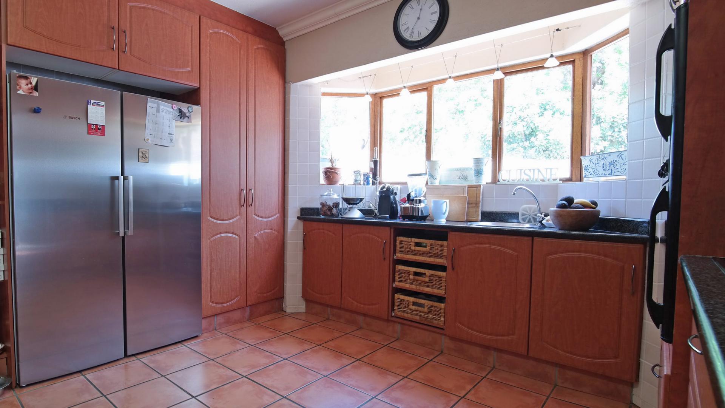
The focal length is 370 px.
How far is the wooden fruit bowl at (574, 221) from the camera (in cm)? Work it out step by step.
Opposite edges: (549, 216), (599, 217)
Real span ≈ 27.6 cm
Span in pixels = √((599 - 549)² + (217 - 216)²) = 50 px
Distance from the camera = focal length × real span / span in pixels = 370 × 27.6 / 50 = 204.2 cm
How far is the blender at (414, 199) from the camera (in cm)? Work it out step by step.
Opposite edges: (415, 173), (414, 220)
Real span ≈ 38.2 cm
Span in pixels = √((415 - 414)² + (220 - 173)²) = 47 px
Distance from the camera = focal length × real span / span in pixels = 370 × 38.2 / 47 = 300.7 cm
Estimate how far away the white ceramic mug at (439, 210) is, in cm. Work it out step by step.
Opposite edges: (439, 199), (439, 222)
Real span ≈ 17.7 cm
Span in pixels = 222 - 199 = 23 px
Distance from the camera = focal length × real span / span in pixels = 370 × 17.7 / 23 = 284.7 cm
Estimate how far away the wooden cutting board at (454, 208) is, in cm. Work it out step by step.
Opposite edges: (428, 204), (467, 205)
Real span ≈ 31.2 cm
Span in pixels = √((467 - 428)² + (205 - 204)²) = 39 px
Distance from the camera = focal length × real span / span in pixels = 370 × 31.2 / 39 = 296.0 cm
